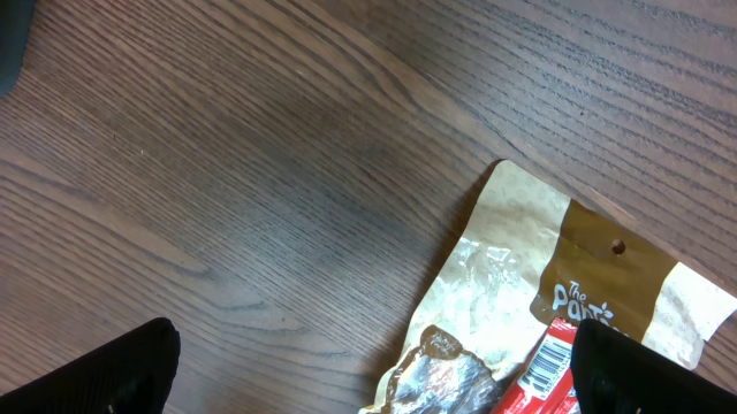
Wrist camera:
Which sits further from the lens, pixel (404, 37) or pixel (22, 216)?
pixel (22, 216)
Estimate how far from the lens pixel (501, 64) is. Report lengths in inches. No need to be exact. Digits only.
7
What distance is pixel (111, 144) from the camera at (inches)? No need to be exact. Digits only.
8
